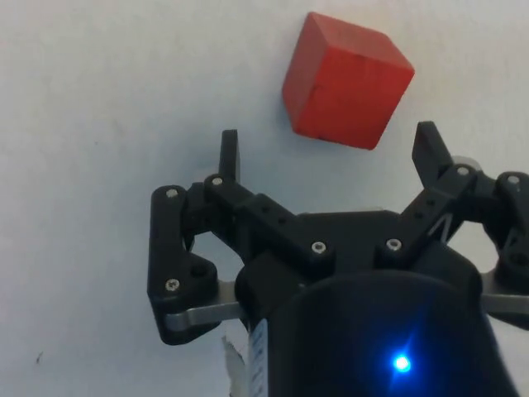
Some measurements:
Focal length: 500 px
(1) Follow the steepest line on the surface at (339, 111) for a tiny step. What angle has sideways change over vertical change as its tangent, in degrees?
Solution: Approximately 89°.
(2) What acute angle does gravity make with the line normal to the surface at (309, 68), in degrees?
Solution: Approximately 89°.
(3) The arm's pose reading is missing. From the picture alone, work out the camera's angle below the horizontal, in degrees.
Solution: Approximately 51°.
